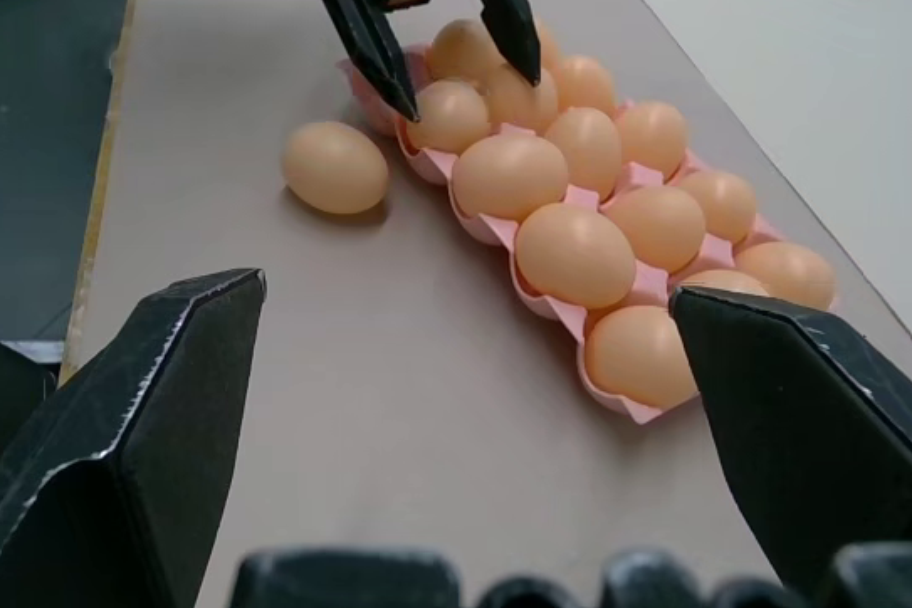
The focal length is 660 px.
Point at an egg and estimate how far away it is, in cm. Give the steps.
Location: (335, 168)
Edges: (283, 167), (387, 167)
Size in the image = 387 - 283 = 104 px
Real size ≈ 4.5 cm
Depth = focal length × real size / size in the image = 660 × 4.5 / 104 = 28.6 cm
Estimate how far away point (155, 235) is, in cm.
27.1
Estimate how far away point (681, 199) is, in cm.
28.1
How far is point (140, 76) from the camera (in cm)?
34.2
